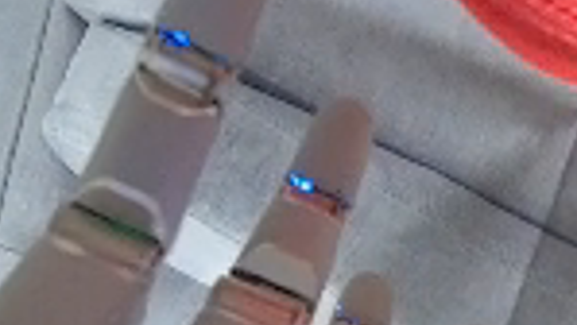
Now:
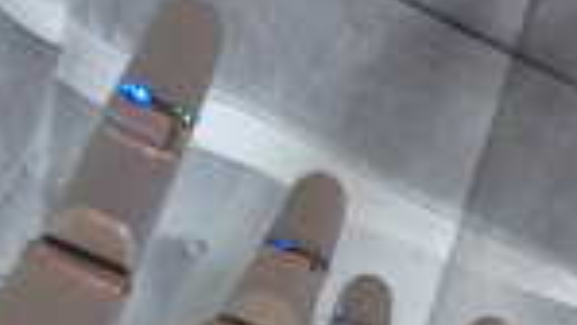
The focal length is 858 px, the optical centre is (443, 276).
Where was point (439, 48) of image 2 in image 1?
[473, 219]
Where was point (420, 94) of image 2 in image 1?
[452, 261]
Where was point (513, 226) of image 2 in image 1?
out of view
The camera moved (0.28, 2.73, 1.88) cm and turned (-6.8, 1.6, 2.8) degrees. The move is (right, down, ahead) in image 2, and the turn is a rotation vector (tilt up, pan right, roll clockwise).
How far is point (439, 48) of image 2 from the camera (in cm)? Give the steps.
In image 1: (473, 219)
Lens distortion: small, but non-square pixels can throw off triangulation
Estimated depth ≈ 47.9 cm
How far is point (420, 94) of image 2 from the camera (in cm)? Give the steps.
In image 1: (452, 261)
Lens distortion: small, but non-square pixels can throw off triangulation
Estimated depth ≈ 48.4 cm
